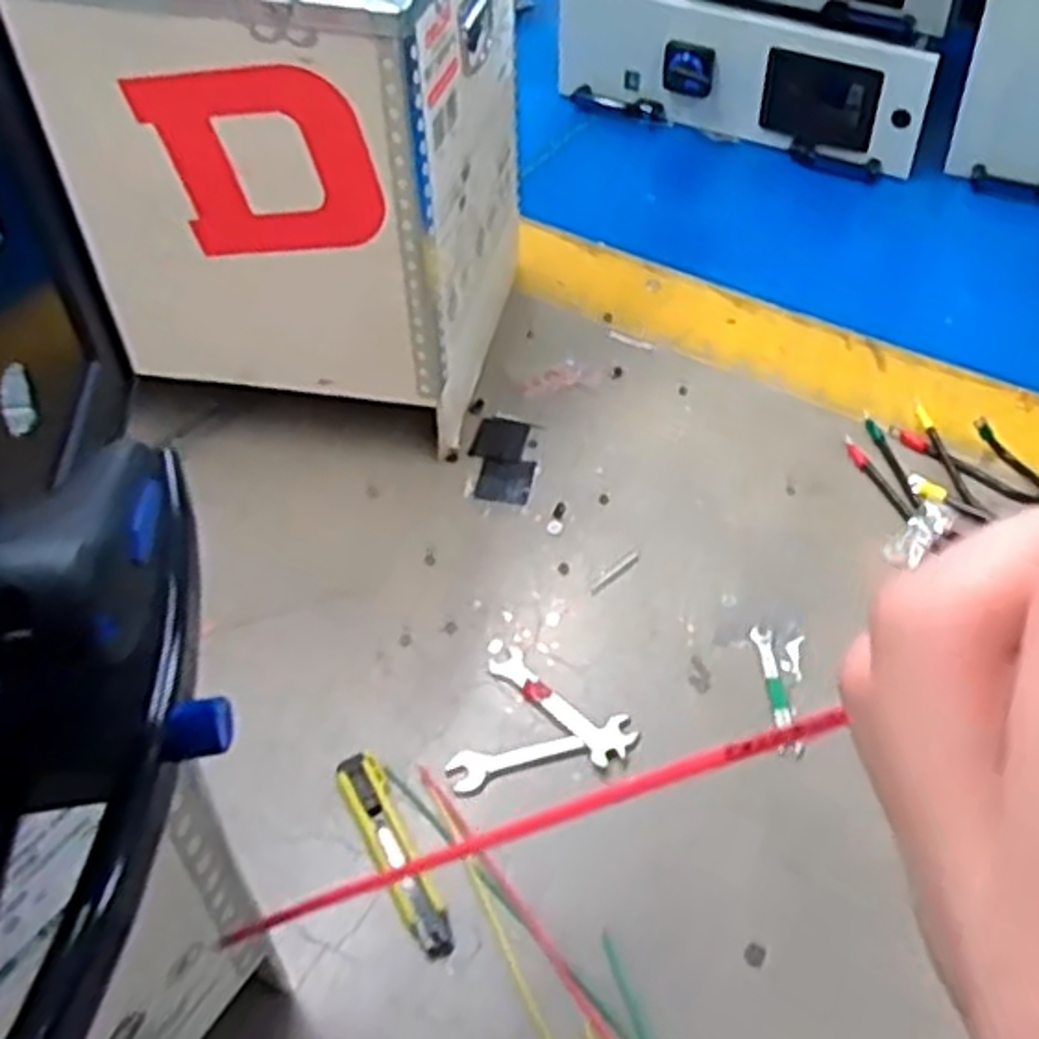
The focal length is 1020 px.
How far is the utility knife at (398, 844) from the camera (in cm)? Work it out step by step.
Edge pixels: (352, 755), (441, 959)
Physical size across the line of sight ≈ 16.0 cm
Size in the image = √((441 − 352)² + (959 − 755)²) = 223 px
Depth = focal length × physical size ÷ size in the image = 1020 × 16.0 ÷ 223 = 73.2 cm
